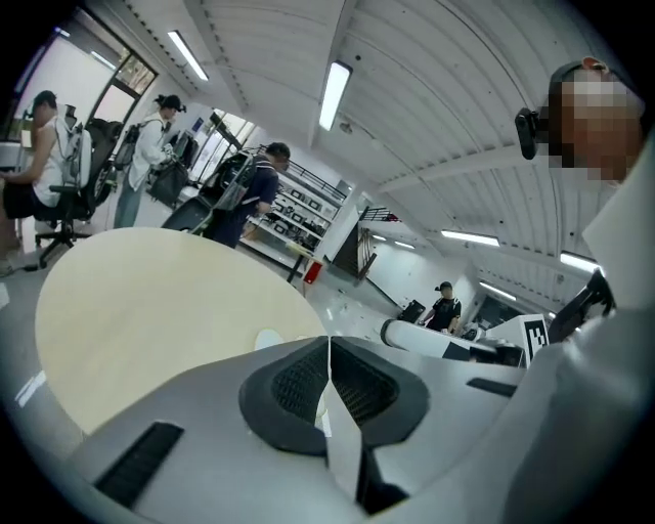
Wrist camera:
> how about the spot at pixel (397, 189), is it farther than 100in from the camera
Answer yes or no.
yes
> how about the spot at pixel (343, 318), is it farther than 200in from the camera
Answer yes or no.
no
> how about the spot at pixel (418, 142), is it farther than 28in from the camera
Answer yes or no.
yes
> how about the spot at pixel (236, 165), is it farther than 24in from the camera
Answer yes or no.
yes
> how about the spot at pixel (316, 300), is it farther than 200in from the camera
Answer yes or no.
no
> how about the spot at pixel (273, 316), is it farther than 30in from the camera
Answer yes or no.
no
